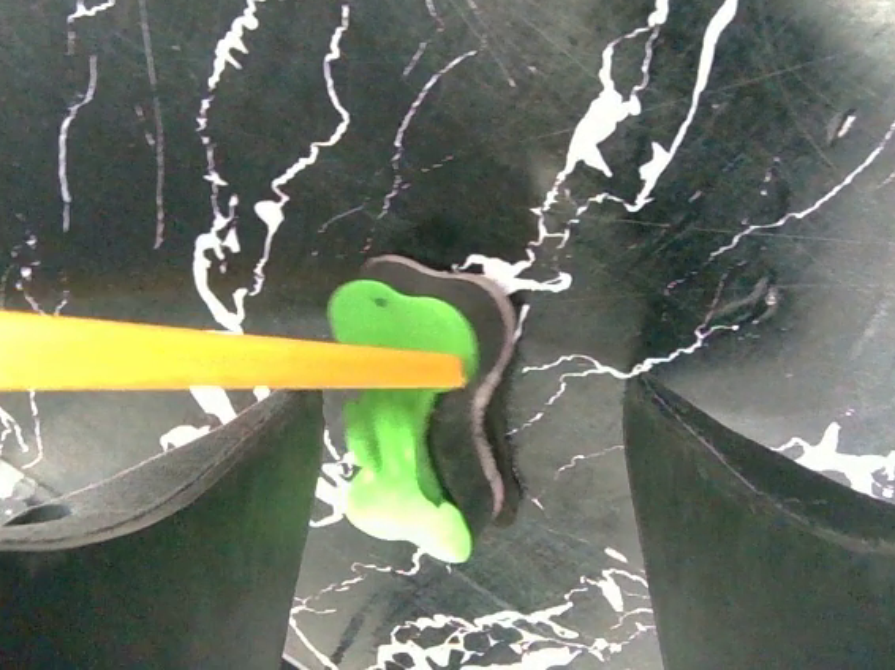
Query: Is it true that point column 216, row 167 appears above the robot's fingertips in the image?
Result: yes
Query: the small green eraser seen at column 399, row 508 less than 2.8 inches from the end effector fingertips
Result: yes
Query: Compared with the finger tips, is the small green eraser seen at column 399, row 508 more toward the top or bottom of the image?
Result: bottom
